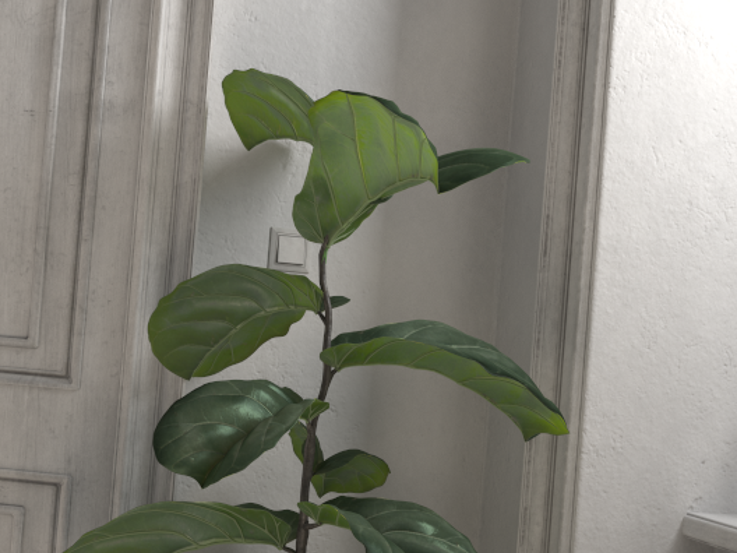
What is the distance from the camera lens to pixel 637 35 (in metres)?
2.14

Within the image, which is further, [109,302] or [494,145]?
[494,145]

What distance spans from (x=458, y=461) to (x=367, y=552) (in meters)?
0.73

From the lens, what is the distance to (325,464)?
1964mm

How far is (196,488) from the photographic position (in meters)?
2.25

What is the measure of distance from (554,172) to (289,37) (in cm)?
55

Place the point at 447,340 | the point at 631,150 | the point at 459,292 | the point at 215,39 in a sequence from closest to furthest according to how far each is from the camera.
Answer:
the point at 447,340 < the point at 631,150 < the point at 215,39 < the point at 459,292

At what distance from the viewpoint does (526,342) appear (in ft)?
7.59

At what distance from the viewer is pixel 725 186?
2195mm

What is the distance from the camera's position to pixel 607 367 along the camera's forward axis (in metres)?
2.12

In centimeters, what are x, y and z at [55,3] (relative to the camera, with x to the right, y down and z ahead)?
(-58, -51, 228)

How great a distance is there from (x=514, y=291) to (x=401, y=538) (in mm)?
697

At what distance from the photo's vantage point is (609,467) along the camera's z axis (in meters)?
2.11

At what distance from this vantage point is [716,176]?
2189mm

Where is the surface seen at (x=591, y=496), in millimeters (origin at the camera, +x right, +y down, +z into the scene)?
(370, 367, 2102)

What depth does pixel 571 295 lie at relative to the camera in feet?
7.09

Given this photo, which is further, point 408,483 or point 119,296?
point 408,483

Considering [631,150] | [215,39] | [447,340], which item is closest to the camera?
[447,340]

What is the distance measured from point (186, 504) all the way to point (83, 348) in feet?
1.47

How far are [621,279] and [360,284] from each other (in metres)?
0.50

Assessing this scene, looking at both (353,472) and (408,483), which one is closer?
(353,472)

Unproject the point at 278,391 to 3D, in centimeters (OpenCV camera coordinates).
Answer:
(-14, 18, 188)

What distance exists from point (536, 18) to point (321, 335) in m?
0.73
